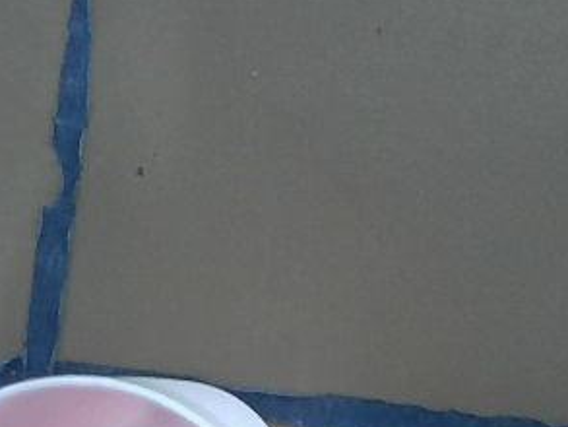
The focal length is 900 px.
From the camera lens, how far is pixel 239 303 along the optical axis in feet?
0.785

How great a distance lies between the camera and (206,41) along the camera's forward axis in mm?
247

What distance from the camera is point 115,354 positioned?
24.2cm

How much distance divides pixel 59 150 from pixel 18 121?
0.58 inches

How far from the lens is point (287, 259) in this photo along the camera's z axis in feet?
0.784

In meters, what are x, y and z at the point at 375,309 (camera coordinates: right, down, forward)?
(0.024, 0.025, 0.235)

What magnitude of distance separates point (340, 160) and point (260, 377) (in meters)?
0.061

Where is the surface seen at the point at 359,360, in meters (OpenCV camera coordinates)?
(0.020, 0.038, 0.234)

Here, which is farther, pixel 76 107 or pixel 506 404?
pixel 76 107

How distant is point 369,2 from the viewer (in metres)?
0.242

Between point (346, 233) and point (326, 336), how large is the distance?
2.8 centimetres

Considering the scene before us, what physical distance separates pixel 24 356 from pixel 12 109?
6.8cm

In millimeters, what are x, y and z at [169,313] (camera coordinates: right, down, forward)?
(-31, 27, 241)

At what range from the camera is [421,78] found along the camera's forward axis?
0.784 ft

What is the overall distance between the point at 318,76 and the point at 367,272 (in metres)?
0.054

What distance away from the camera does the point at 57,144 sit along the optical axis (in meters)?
0.249

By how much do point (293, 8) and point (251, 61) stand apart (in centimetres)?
1.8

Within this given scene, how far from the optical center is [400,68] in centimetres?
24.0

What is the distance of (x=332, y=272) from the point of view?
0.237m

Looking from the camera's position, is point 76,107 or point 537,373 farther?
point 76,107
